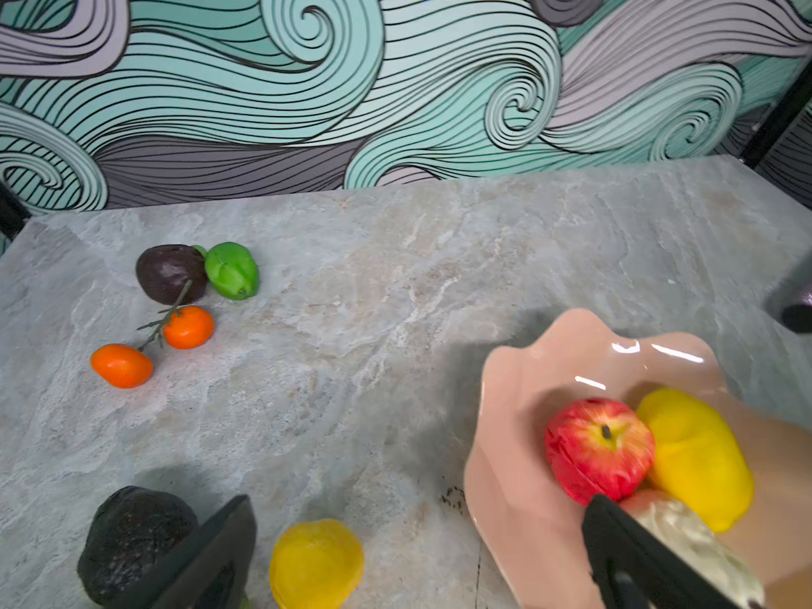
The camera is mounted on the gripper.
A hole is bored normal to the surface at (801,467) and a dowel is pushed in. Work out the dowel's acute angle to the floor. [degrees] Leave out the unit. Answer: 42
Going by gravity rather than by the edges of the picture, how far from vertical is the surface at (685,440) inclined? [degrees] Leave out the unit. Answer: 59
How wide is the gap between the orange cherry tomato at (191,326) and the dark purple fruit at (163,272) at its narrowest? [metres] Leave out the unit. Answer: 0.016
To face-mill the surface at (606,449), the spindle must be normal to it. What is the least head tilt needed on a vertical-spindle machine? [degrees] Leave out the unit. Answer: 12
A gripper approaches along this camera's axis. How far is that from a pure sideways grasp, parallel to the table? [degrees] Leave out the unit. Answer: 50
